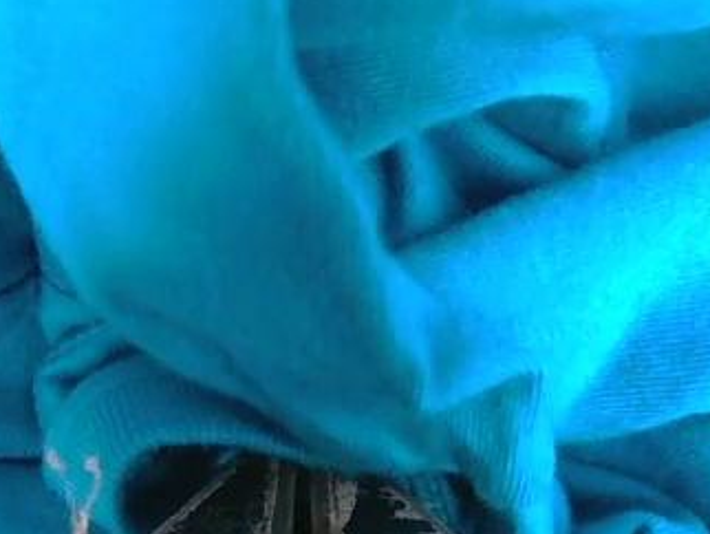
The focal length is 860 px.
Q: distance camera the spot at pixel (629, 129)
Give it in centimeters.
A: 12
Q: how far apart the spot at pixel (402, 71) and the spot at pixel (660, 385)
Give it in centimeters.
A: 5
Q: please estimate depth for the spot at pixel (153, 358)
Give it in centimeters.
A: 10
Q: Where along the depth axis is the spot at pixel (660, 385), counting from the camera? Give it in centimeters.
A: 11
